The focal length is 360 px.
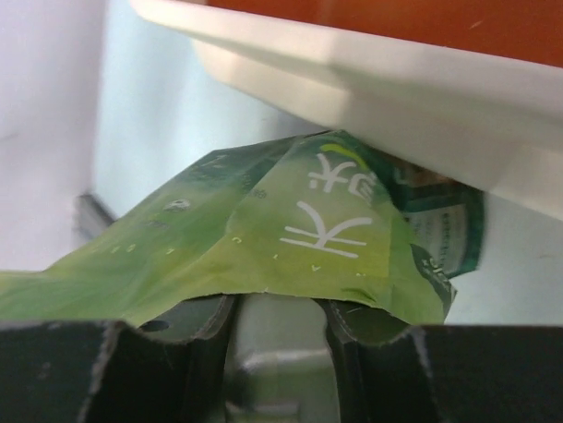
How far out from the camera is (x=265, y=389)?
7.5 cm

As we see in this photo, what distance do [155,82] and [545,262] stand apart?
0.470 m

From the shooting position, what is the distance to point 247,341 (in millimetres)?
82

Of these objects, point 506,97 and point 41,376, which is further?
point 506,97

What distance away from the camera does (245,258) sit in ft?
0.372

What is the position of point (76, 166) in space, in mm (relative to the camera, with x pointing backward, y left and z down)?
(-667, 382, -83)

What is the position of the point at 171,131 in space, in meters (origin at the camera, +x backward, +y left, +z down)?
(-0.475, 0.145, -0.105)

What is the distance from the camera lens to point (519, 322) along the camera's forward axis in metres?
0.238

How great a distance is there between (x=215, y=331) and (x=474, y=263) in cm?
22.6

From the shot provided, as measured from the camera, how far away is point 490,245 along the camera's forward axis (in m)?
0.244

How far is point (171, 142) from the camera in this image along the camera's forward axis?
0.478 m

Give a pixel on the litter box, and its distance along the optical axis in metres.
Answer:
[370,76], 0.121 metres

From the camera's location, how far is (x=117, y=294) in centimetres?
13.4

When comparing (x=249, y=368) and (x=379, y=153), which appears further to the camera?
(x=379, y=153)

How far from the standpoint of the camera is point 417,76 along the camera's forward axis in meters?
0.108

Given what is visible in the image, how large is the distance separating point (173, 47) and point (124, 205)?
27.6cm

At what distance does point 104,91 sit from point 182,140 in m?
0.229

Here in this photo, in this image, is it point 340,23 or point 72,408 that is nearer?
point 72,408
